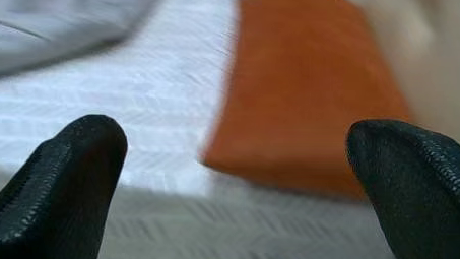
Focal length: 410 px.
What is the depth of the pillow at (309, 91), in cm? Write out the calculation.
True size ≈ 22.4 cm
Edge pixels: (231, 73), (410, 115)
Size in pixels = √((410 − 231)² + (115 − 73)²) = 184 px
Depth = focal length × true size ÷ size in pixels = 410 × 22.4 ÷ 184 = 49.9 cm
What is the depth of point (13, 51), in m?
0.595
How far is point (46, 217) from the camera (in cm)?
6.3
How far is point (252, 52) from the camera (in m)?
0.577
